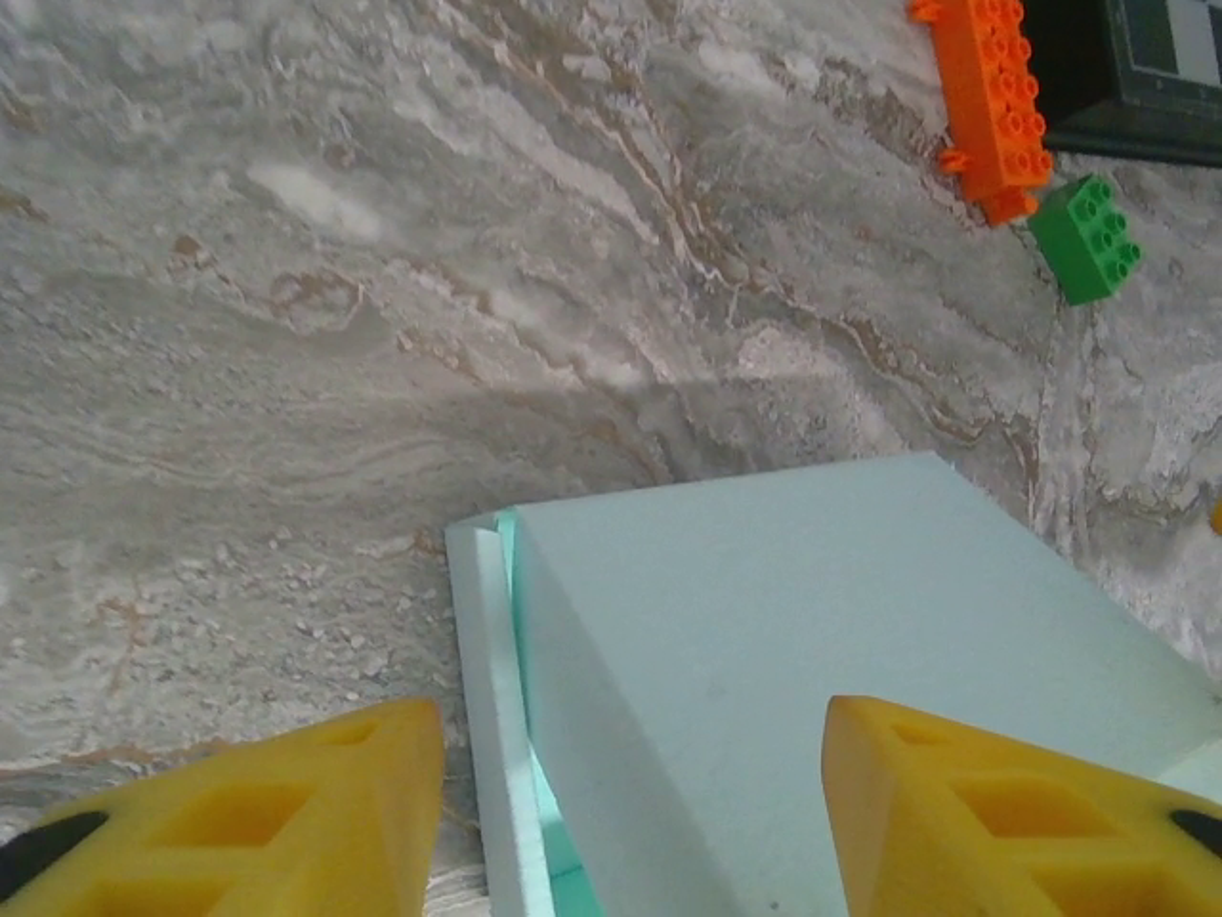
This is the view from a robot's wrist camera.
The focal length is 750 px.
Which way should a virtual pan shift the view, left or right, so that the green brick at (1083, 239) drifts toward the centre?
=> right
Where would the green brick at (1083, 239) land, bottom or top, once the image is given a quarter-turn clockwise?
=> bottom
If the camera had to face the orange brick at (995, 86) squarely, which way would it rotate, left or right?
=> right
